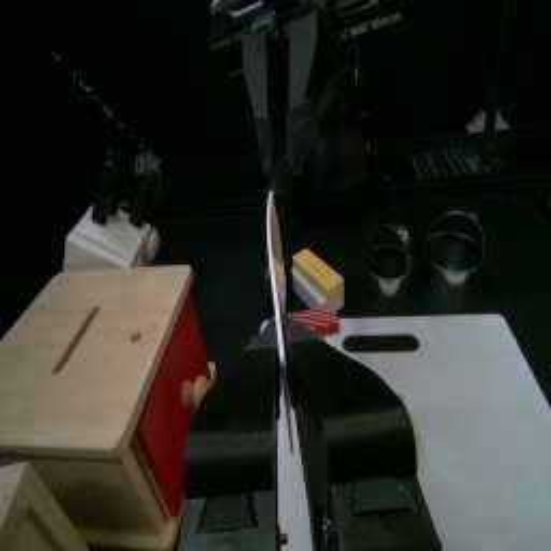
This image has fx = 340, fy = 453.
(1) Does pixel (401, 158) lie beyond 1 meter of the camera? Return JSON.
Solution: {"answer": false}
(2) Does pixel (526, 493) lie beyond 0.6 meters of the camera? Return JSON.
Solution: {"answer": false}
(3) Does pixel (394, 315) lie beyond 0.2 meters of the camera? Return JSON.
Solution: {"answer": true}
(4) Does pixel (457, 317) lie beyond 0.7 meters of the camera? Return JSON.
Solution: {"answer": false}
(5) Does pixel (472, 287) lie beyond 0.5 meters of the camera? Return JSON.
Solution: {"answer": false}
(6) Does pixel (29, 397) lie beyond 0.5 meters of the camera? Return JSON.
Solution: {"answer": false}
